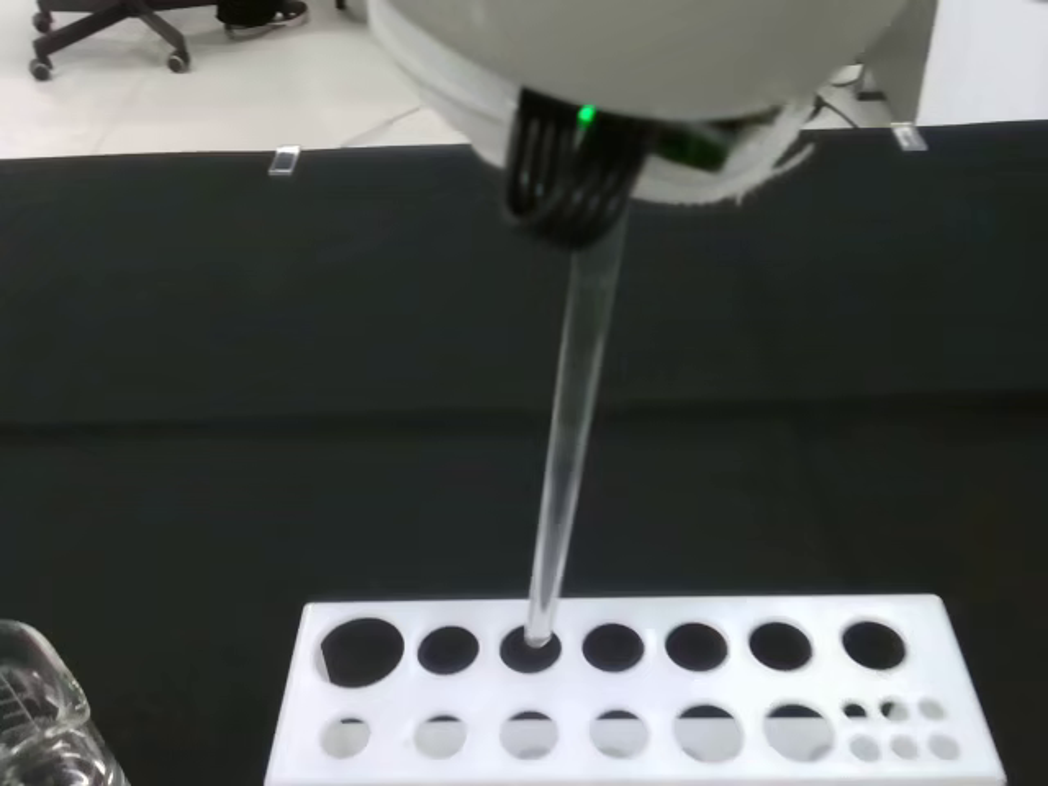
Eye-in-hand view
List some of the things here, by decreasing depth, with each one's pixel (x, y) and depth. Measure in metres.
white test tube rack: [795, 690]; 0.328 m
clear glass beaker: [48, 736]; 0.326 m

